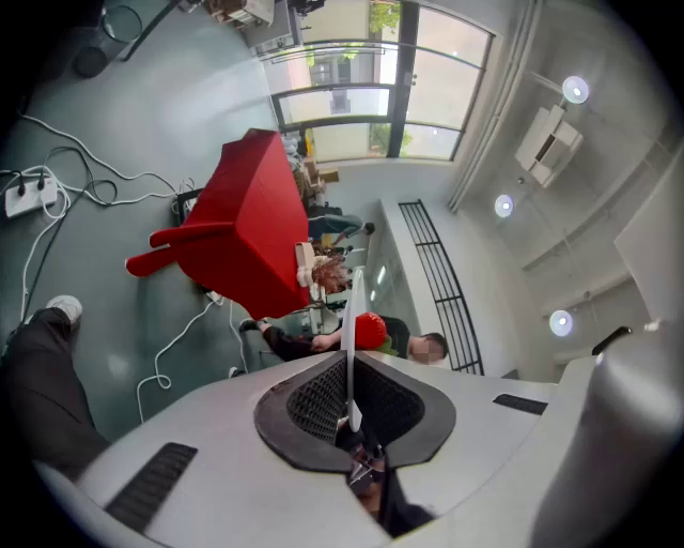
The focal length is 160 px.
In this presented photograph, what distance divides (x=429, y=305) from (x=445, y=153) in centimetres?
408.7

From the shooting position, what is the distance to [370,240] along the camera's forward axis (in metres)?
6.22

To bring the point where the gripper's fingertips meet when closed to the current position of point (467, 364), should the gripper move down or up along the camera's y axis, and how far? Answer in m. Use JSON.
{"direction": "down", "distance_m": 1.896}

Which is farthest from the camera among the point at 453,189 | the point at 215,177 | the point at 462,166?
the point at 453,189

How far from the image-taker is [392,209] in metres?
4.25

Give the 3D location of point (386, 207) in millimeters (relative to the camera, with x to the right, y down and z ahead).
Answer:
(1140, -1840, 4290)

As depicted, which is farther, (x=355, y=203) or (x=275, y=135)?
(x=355, y=203)

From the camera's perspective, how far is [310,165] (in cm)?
300.1

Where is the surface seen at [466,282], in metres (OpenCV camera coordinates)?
(2.949, 0.234, 3.415)

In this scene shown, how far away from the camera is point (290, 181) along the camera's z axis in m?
0.83

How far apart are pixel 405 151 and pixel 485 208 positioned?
10.606 ft

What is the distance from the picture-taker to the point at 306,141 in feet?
9.24

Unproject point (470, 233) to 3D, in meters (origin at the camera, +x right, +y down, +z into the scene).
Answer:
(3.673, -1.137, 3.996)

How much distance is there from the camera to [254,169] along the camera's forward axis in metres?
0.44

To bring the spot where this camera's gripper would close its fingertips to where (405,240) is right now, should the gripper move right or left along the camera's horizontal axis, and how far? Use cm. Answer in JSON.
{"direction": "right", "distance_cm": 146.9}

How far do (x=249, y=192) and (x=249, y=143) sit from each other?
37.2 cm

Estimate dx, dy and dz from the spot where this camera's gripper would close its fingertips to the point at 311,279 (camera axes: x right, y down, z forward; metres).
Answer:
(-0.179, -0.016, 0.686)

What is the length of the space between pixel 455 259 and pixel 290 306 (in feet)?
13.99

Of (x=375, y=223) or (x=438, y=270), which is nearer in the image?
(x=438, y=270)

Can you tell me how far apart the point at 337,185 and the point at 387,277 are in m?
3.21

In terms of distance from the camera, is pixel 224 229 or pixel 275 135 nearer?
pixel 224 229

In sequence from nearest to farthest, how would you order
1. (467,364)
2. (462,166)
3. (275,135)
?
(275,135)
(467,364)
(462,166)

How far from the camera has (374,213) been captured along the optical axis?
4.92m

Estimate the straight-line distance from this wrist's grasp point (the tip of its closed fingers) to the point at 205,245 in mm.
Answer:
470

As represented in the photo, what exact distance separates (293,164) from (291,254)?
2611 millimetres

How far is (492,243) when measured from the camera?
377.4cm

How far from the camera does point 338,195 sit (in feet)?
13.55
